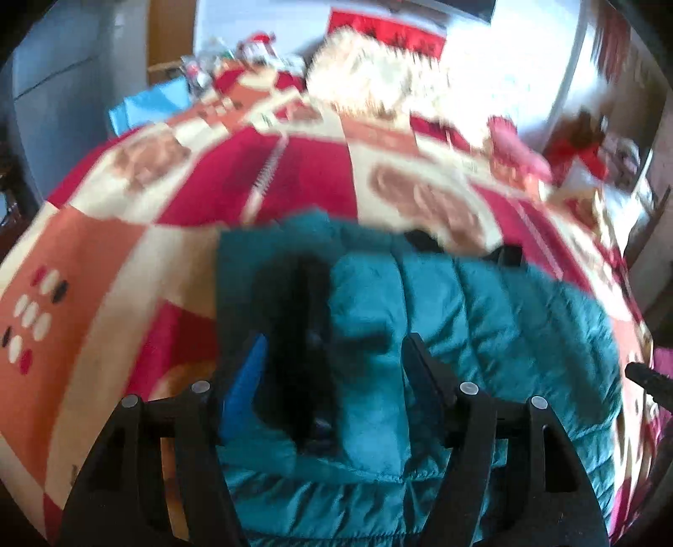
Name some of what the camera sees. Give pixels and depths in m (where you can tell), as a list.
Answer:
- grey cabinet [55, 84]
- cream fringed pillow [379, 80]: 0.707 m
- teal quilted puffer jacket [463, 320]

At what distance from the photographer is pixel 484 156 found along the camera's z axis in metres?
0.733

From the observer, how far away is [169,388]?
0.154m

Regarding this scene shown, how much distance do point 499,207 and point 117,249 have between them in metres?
0.620

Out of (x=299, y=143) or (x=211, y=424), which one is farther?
(x=299, y=143)

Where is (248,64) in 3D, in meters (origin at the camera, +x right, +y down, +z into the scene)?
(-0.284, -0.712, 0.626)

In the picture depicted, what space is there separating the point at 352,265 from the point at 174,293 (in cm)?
16.9

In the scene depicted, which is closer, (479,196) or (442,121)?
(479,196)

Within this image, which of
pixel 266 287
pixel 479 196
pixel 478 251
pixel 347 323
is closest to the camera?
pixel 347 323

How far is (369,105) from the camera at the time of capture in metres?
0.751

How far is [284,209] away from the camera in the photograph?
29.9 cm

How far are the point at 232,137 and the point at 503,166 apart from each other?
0.833m

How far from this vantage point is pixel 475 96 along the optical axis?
2.514 ft

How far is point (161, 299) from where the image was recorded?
0.647 ft

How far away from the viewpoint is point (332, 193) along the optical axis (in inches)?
13.39

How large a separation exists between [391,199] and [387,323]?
27.4 cm

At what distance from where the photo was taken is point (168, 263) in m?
0.226

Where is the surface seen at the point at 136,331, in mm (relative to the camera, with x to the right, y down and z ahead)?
(-172, 49, 174)
